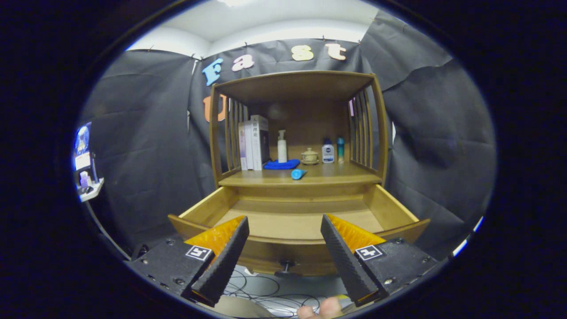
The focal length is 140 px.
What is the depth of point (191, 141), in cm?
112.1
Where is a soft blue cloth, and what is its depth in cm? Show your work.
Position in the image: (272, 165)
Endpoints: (264, 166), (299, 163)
Apparent span = sqrt((299 - 264)^2 + (166 - 163)^2) = 35 px
Real span: about 16.6 cm
Depth = focal length * real span / apparent span = 140 * 16.6 / 35 = 66.4 cm
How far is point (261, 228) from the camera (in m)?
0.36
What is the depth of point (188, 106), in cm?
103.8
